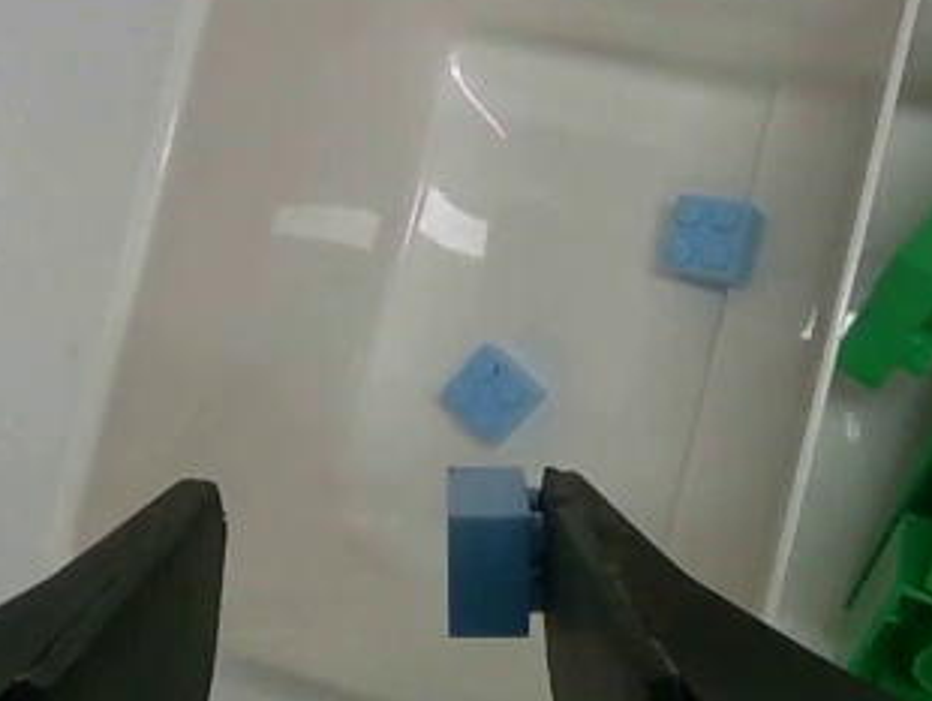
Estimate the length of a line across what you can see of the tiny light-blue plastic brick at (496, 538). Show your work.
Physical size ≈ 2.2 cm
Endpoints: (496, 467), (496, 636)
Size in the image = 636 − 467 = 169 px
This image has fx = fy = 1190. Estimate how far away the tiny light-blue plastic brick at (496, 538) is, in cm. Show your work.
Depth = focal length × physical size / size in the image = 1190 × 2.2 / 169 = 15.5 cm
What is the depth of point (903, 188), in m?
0.240
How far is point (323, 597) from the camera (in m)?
0.273
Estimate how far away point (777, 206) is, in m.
0.248
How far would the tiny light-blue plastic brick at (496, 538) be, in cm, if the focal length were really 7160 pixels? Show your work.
Depth = focal length × physical size / size in the image = 7160 × 2.2 / 169 = 93.2 cm
